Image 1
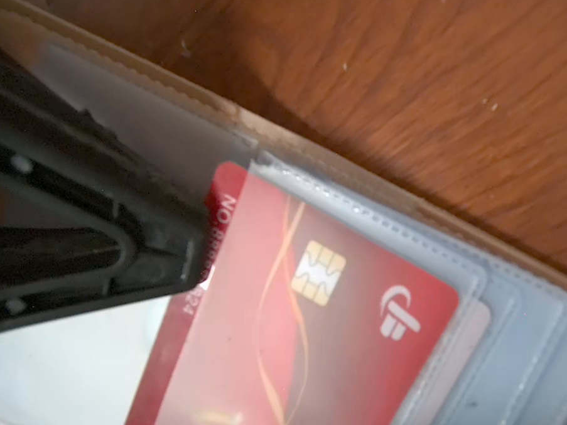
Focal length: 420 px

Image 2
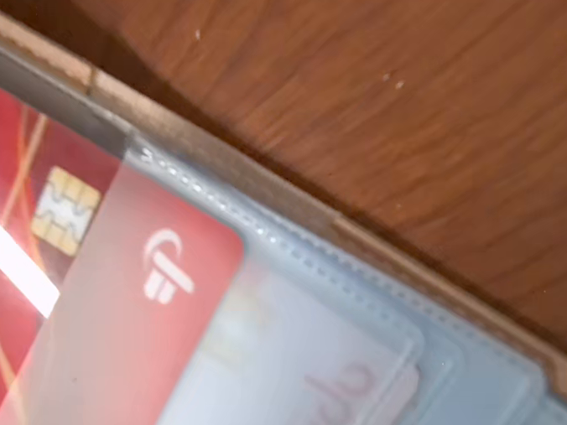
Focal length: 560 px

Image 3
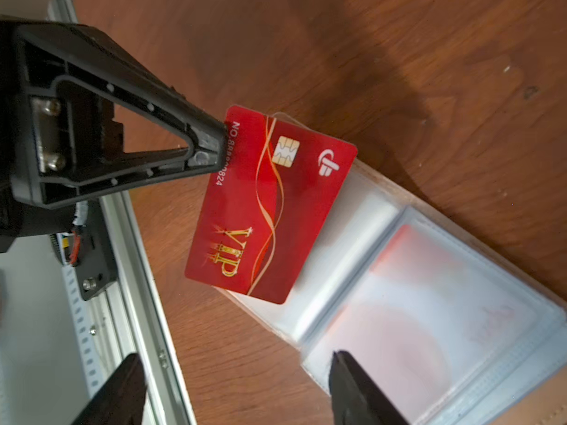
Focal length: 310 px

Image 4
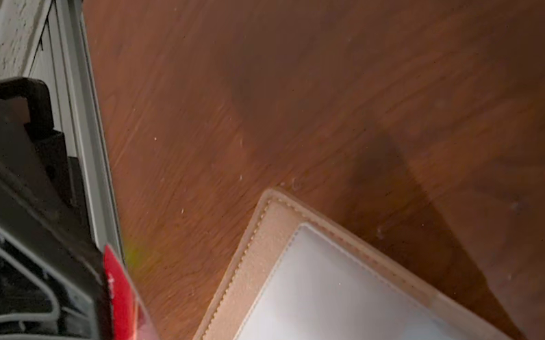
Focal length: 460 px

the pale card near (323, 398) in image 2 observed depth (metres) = 0.085
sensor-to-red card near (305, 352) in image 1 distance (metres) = 0.087
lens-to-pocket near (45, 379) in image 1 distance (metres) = 0.116
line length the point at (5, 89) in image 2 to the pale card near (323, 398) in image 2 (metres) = 0.068
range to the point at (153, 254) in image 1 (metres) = 0.087
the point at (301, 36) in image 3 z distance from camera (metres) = 0.182
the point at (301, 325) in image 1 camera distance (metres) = 0.087
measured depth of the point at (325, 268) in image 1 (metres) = 0.084
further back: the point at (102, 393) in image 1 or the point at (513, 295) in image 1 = point at (102, 393) in image 1
